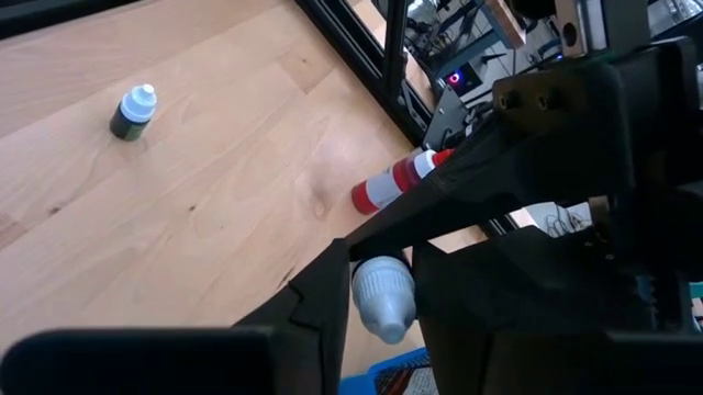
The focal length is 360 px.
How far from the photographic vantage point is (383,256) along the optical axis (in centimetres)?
10.7

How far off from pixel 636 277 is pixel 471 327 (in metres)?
0.08

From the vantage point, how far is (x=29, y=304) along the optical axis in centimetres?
17.2

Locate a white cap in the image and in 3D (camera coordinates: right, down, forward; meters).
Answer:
[382, 291], at (0.008, 0.024, 0.091)

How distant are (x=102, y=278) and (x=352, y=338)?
0.609ft

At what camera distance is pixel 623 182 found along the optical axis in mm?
89

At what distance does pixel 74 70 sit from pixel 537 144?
10.51 inches

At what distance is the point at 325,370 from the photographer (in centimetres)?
6.8

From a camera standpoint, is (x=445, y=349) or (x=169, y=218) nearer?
(x=445, y=349)

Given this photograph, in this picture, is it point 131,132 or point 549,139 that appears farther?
point 131,132

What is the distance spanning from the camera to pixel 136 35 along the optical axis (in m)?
0.26

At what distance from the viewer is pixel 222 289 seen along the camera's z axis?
0.780 ft

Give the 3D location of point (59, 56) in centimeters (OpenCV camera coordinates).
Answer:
(-18.2, -8.7, 22.1)

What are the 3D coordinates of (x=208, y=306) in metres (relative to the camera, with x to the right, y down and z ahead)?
(-0.091, 0.071, 0.228)

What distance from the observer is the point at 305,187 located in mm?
320

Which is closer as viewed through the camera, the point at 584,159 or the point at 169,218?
the point at 584,159

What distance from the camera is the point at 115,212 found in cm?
21.1

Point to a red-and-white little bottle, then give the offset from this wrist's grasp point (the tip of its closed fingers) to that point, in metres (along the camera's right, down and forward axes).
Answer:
(391,183), offset (0.027, -0.029, 0.219)
